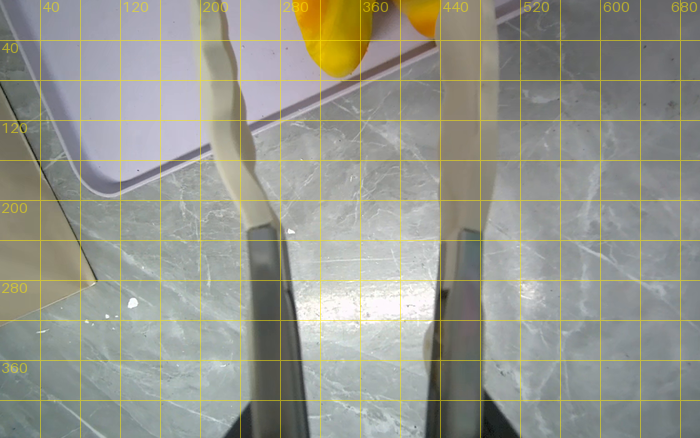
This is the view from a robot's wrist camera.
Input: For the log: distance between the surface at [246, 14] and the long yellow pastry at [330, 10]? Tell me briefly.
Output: It comes to 9.9cm.
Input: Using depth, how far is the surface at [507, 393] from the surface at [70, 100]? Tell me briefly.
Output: approx 40.7cm
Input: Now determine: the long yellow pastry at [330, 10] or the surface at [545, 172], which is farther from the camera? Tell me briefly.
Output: It's the surface at [545, 172].
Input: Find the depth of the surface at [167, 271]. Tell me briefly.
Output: The surface at [167, 271] sits about 28.3cm away.
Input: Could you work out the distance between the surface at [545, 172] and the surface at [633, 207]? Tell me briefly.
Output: Estimated: 5.5cm.
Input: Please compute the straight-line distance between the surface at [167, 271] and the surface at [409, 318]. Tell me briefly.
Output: Estimated: 21.2cm.
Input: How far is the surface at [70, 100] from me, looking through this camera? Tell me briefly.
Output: Roughly 26.6cm.
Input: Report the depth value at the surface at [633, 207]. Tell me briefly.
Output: Estimated at 17.9cm.
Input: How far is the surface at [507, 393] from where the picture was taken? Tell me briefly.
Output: It's 22.7cm away.
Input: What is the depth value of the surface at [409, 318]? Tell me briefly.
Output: Close to 23.4cm.
